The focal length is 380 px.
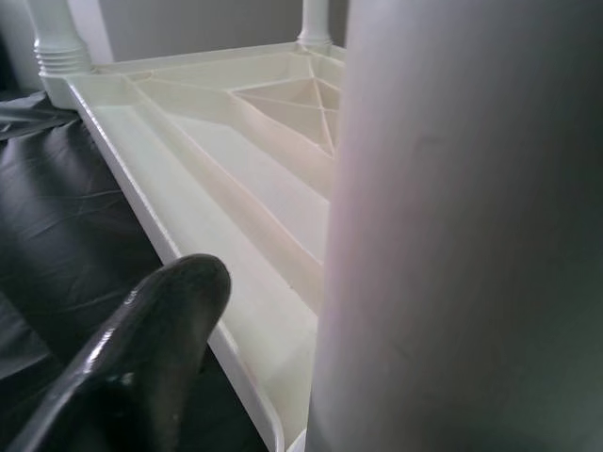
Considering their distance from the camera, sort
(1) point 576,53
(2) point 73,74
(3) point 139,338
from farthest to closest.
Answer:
(2) point 73,74
(3) point 139,338
(1) point 576,53

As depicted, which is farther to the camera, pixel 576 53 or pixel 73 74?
pixel 73 74

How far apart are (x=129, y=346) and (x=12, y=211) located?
10.55 inches

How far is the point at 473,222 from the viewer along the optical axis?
0.05 m

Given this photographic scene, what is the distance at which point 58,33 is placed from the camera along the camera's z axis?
36.3cm

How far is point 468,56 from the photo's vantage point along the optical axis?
0.132 ft

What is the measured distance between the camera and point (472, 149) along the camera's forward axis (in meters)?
0.04

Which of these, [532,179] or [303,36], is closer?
[532,179]

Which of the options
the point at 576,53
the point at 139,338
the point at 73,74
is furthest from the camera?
the point at 73,74

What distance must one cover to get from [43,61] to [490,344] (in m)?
0.45

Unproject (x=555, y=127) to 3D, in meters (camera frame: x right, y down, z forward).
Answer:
(0.027, -0.010, 0.041)

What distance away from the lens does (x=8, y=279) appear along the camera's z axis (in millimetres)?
210

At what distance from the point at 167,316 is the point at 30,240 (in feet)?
0.74

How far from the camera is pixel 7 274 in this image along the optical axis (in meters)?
0.21

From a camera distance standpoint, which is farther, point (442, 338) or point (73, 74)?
point (73, 74)

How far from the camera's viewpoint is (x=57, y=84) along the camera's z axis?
0.36m

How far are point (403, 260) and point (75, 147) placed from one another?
1.158 ft

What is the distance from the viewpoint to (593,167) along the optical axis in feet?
0.13

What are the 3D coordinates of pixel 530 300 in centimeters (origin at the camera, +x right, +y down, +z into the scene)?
(3.0, 1.1, 5.0)

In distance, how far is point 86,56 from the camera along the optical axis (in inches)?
14.86

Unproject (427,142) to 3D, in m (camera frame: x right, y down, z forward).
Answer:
(0.015, -0.009, 0.044)
